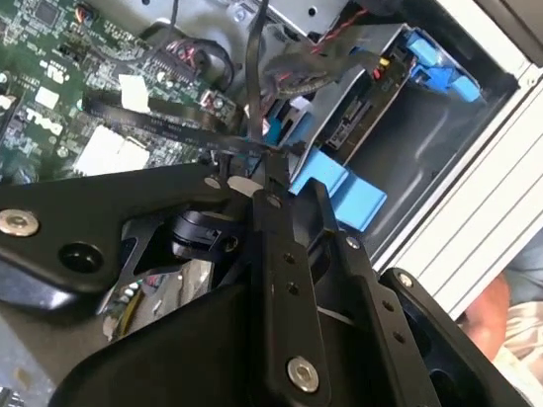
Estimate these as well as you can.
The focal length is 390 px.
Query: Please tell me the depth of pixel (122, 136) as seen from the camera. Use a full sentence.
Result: The camera is separated from pixel (122, 136) by 30.5 centimeters.
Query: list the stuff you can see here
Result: black gripper, circuit board, cables, blue plastic parts, metal casing, part of a person
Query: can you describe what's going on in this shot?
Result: a black gripper is reaching over the inside of an opened-up electronic device. there are cables running across it and some blue plastic parts to the right. part of a person can be seen at the right edge.
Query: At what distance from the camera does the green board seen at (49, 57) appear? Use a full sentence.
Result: The distance from the camera to the green board seen at (49, 57) comes out to 27.9 centimeters.
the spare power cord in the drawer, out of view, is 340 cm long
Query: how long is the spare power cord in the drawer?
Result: 340 cm
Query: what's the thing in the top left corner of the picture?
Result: it's a green circuit board with lots of small components on it.
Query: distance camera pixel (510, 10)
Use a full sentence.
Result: The scene depth at pixel (510, 10) is 17.5 centimeters.
